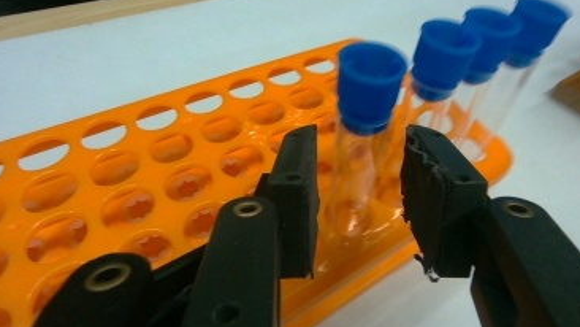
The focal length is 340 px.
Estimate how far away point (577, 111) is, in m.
0.257
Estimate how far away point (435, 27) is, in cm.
9.4
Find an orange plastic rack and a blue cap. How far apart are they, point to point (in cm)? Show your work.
Orange plastic rack: pixel (116, 181), depth ≈ 14.3 cm
Blue cap: pixel (373, 65), depth ≈ 7.8 cm
Gap in the image plane ≈ 10.5 cm
Depth gap = 14.3 − 7.8 = 6.5 cm
Distance = √(gap in the image plane² + depth gap²) = √(10.5² + 6.5²) = 12.3 cm
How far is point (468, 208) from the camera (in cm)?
7.2
